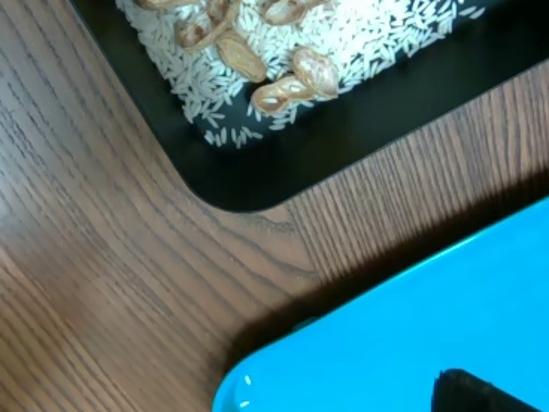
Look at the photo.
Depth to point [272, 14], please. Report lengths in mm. It's about 174 mm away.
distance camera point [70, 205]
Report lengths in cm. About 19.8 cm.
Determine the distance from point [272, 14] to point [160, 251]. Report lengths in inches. Roughly 4.4 in.
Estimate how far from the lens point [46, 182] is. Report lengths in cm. The camera is 19.1 cm from point [46, 182].
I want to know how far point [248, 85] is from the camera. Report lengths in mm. I'd estimate 189 mm.
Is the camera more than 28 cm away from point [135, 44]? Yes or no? no
